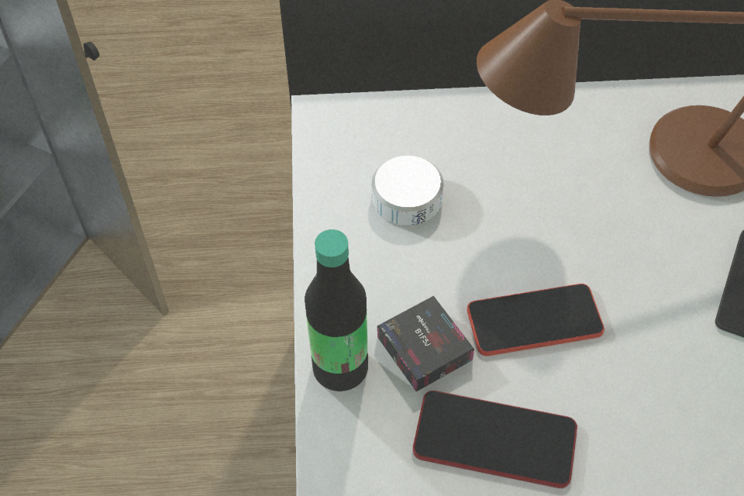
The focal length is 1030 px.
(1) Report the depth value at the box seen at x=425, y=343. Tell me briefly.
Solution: Somewhere near 3.6 feet.
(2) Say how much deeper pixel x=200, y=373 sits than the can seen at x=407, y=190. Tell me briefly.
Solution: Estimated 2.3 feet.
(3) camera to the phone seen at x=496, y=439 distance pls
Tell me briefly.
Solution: About 3.4 feet.
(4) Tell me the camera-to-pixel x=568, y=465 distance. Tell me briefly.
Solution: Estimated at 3.4 feet.
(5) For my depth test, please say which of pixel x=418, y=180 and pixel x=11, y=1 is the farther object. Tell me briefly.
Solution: pixel x=11, y=1
